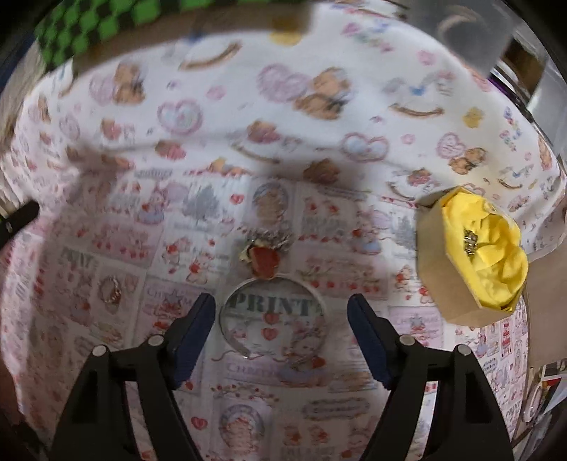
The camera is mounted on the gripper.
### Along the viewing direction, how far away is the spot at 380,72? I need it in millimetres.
84

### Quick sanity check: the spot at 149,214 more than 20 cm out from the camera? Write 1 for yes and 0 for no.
0

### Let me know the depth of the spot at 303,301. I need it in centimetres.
13.6

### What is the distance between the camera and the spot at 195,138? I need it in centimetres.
14.2

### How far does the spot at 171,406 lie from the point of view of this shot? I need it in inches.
1.6

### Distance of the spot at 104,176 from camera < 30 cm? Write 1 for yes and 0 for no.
1

